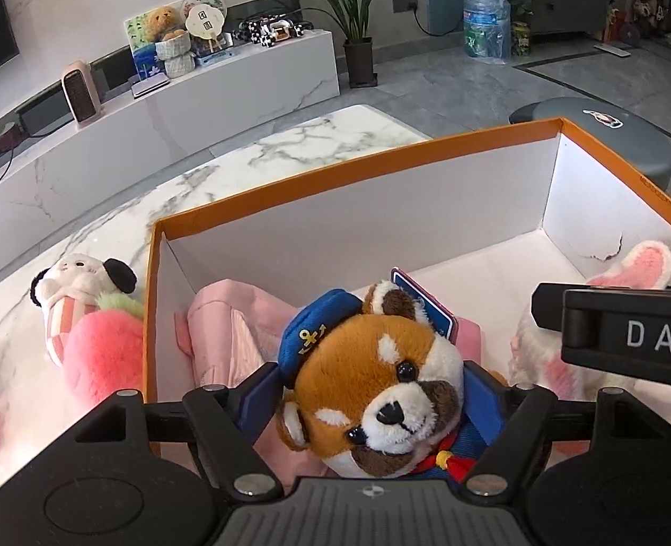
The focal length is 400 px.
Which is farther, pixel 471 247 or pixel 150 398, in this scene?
pixel 471 247

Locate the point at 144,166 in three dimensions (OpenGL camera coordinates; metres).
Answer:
(-0.742, 0.405, -1.366)

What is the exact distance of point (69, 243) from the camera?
0.442 meters

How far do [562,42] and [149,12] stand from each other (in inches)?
103.01

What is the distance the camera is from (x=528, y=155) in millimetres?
261

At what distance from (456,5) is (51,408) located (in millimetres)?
2540

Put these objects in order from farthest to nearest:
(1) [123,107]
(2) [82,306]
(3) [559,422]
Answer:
(1) [123,107]
(2) [82,306]
(3) [559,422]

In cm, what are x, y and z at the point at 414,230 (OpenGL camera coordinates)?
(5.7, 3.1, -28.1)

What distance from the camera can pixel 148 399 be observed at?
5.35 inches

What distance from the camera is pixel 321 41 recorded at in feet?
4.682

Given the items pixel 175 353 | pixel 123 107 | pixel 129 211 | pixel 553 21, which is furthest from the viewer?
pixel 553 21

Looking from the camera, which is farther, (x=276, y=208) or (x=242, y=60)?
(x=242, y=60)

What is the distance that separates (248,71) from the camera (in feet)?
4.453

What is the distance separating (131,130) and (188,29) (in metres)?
0.451

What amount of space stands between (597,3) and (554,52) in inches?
32.18

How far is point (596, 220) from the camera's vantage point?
9.63 inches

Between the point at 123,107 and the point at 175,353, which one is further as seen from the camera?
the point at 123,107

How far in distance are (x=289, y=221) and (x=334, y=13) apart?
1828 millimetres

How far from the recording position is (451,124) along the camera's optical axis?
134.5 centimetres

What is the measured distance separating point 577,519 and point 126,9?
1.783m

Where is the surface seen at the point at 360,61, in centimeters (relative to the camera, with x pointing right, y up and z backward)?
(9.3, 94.6, -159.6)

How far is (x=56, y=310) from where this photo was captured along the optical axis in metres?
0.263

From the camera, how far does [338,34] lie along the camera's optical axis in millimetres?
1666
